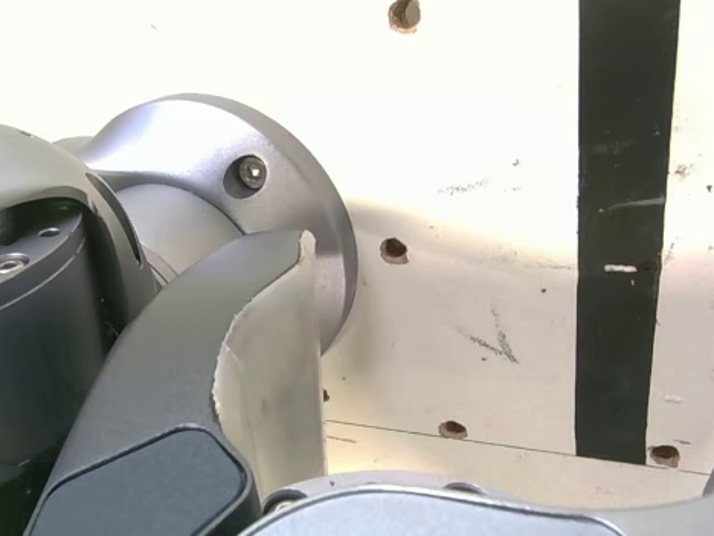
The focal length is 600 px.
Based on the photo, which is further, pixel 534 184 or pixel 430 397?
pixel 430 397

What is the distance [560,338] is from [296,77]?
0.108 m

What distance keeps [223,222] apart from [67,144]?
75 mm

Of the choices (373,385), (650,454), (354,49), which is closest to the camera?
(354,49)

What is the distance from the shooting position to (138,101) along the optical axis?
192 millimetres

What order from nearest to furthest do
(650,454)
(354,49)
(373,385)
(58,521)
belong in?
(58,521), (354,49), (650,454), (373,385)

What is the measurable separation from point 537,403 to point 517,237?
0.190 ft

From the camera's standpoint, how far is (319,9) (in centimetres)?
16.1

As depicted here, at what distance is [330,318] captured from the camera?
19.4 centimetres

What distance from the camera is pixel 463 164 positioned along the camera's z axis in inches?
6.57

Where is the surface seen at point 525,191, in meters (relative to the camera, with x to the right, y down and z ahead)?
(0.045, -0.020, 0.165)

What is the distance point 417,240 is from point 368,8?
0.066m

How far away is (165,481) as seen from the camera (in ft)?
0.216

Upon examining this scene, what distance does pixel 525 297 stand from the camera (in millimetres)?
179

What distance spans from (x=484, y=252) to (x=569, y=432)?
68 mm

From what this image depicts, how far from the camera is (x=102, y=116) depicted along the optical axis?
0.200 metres

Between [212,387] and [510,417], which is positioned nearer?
[212,387]

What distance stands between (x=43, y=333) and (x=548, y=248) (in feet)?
0.426

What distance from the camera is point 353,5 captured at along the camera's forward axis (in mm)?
157

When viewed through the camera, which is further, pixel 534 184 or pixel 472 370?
pixel 472 370

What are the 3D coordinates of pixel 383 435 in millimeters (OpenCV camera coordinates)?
(10, 63, 222)

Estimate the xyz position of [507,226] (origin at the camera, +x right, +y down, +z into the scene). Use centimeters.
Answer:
(4.2, -1.1, 17.1)

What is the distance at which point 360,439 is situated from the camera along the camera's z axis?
8.95 inches
